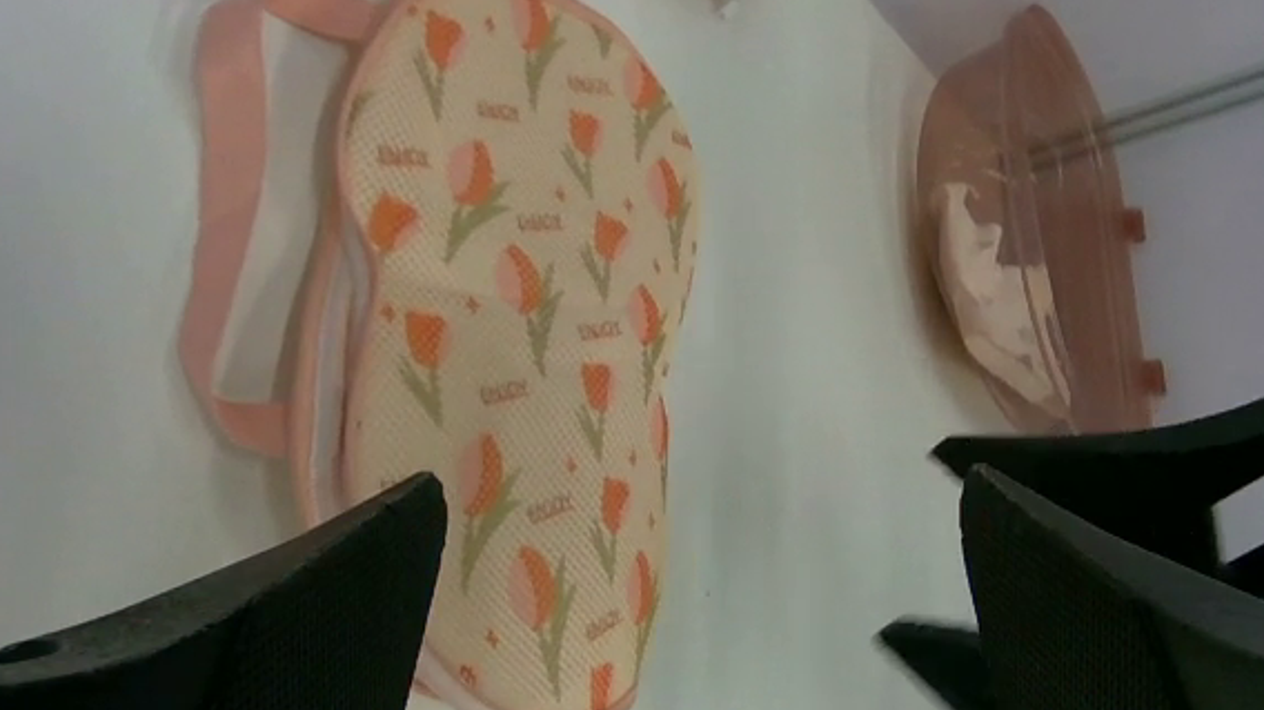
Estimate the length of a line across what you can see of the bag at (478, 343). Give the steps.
Physical size ~ 19.4 cm
Endpoints: (184, 325), (672, 355)
Size in pixels = sqrt((672 - 184)**2 + (355 - 325)**2) = 489 px
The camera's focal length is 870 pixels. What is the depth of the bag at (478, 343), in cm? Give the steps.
Depth = focal length * physical size / size in pixels = 870 * 19.4 / 489 = 34.5 cm
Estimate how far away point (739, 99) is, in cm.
56.5
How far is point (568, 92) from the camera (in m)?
0.38
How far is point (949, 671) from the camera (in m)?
0.23
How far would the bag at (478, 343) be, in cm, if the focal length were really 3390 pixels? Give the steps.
Depth = focal length * physical size / size in pixels = 3390 * 19.4 / 489 = 134.5 cm
